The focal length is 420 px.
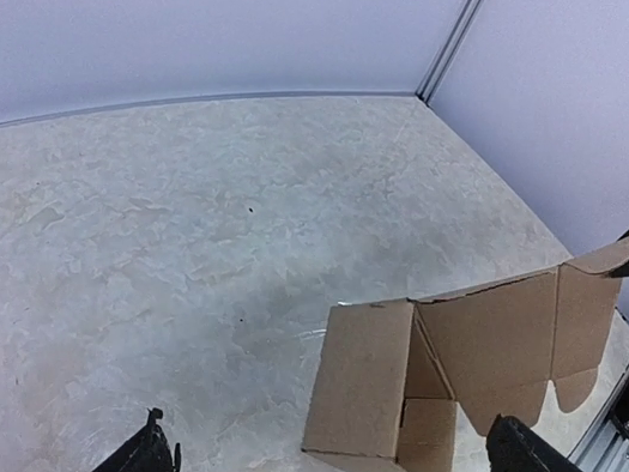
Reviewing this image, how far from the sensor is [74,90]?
0.53 meters

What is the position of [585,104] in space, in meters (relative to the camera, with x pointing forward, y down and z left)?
(0.665, -0.251, -0.514)

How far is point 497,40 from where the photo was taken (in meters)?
0.79

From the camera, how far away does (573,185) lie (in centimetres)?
72.6

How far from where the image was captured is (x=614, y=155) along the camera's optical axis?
2.100 feet

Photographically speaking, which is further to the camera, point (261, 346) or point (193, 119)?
point (193, 119)

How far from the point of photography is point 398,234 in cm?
56.4

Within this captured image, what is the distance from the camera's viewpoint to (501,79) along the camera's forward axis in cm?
80.7

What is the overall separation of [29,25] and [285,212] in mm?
426

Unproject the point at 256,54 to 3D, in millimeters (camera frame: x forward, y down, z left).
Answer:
(663, -304, 98)

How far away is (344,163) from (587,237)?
0.51 meters

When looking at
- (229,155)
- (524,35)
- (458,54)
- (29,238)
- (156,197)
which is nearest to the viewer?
(29,238)

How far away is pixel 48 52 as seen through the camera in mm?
457

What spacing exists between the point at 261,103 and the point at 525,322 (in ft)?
1.86

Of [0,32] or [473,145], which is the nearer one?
[0,32]

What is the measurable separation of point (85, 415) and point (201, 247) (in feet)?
0.71

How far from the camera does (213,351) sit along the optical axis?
371mm

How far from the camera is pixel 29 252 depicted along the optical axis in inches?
14.46

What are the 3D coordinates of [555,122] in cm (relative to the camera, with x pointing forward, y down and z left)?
(72.7, -22.6, -47.7)

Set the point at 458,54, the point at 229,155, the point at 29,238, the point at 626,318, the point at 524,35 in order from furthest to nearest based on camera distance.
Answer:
the point at 458,54, the point at 524,35, the point at 626,318, the point at 229,155, the point at 29,238

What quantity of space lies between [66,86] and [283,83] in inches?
15.08

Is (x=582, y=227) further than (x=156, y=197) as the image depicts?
Yes

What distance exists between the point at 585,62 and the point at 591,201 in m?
0.27
